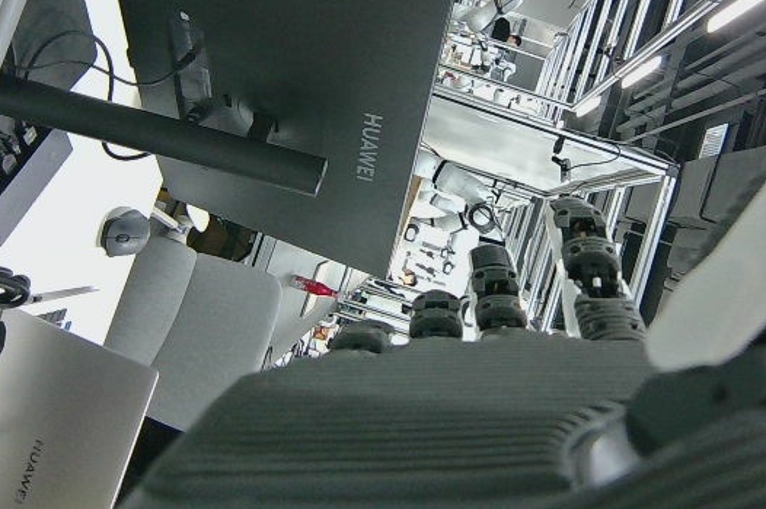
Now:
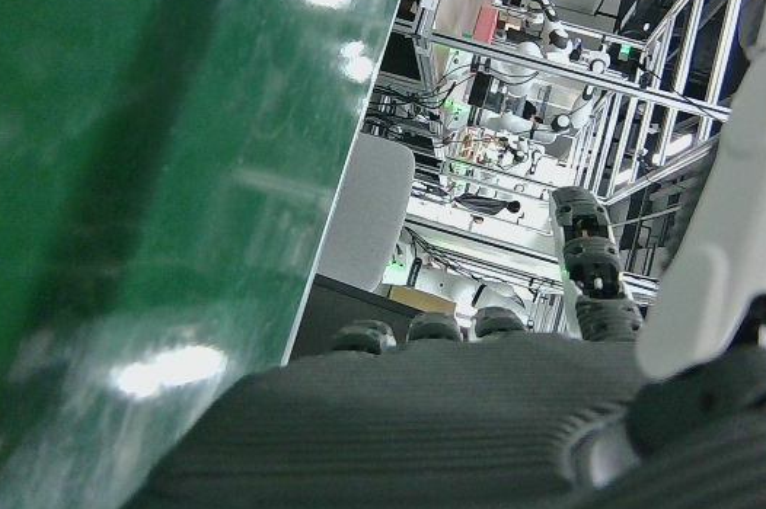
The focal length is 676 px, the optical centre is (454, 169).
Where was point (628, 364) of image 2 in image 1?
on the gripper
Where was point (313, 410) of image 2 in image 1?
on the gripper
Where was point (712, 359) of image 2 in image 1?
on the gripper
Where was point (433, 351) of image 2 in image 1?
on the gripper
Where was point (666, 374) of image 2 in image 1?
on the gripper
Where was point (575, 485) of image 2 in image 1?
on the gripper
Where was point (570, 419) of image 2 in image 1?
on the gripper
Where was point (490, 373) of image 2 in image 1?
on the gripper
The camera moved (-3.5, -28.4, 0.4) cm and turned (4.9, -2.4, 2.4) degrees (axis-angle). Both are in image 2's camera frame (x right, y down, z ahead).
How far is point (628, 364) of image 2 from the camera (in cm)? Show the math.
In image 1: it moves with the camera, so can't triangulate
Depth ≈ 10.0 cm
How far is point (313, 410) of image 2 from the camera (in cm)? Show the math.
In image 1: it moves with the camera, so can't triangulate
Depth ≈ 9.1 cm
